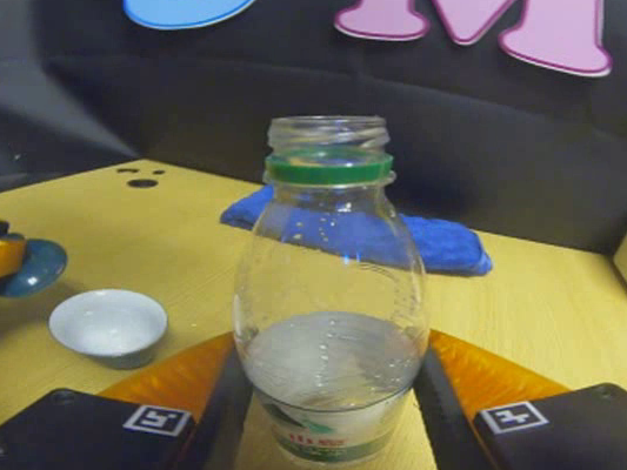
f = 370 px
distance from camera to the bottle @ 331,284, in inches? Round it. Approx. 4 inches.
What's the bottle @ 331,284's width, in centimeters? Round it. Approx. 5 centimeters.
